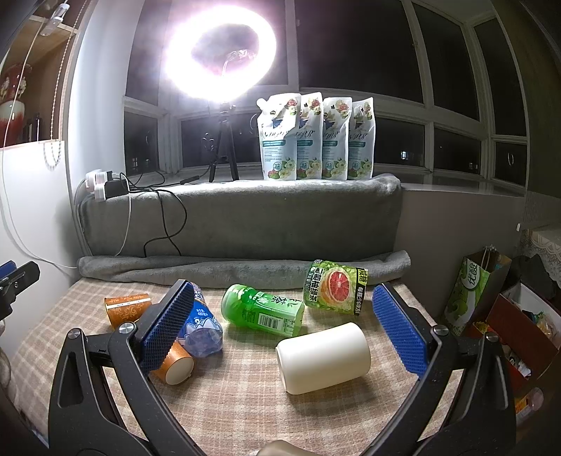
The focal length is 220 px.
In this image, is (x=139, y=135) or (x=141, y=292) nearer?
(x=141, y=292)

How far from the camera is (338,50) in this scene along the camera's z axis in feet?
3.070

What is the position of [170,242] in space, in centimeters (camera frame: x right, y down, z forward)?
(-24.4, 4.7, 42.8)

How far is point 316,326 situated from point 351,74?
1.264 m

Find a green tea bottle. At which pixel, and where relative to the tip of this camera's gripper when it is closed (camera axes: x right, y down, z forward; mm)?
(263, 312), offset (-26, 89, 149)

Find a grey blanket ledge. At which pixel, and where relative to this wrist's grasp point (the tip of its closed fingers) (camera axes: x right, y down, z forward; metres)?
[245, 218], offset (-0.072, -0.043, 0.288)

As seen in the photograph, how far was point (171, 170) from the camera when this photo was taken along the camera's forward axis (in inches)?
42.58

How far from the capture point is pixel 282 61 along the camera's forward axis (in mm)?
952

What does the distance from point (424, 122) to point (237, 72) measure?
1.218 metres

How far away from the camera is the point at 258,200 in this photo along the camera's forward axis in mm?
408

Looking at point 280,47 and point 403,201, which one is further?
point 280,47

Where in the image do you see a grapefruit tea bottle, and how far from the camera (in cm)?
[335, 289], 30.3 cm

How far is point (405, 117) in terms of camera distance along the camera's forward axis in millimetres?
1040

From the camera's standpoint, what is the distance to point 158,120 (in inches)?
37.78

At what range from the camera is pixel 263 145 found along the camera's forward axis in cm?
51.5

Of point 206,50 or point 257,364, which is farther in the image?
point 206,50

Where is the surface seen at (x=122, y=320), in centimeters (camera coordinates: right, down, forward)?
(-24.5, 15.2, 23.8)

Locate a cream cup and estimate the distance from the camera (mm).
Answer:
(325,360), 182 mm

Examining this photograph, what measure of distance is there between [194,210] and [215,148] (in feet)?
0.511

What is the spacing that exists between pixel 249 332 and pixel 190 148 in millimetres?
1118

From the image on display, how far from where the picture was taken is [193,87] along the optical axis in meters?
0.411

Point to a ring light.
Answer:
(217, 52)
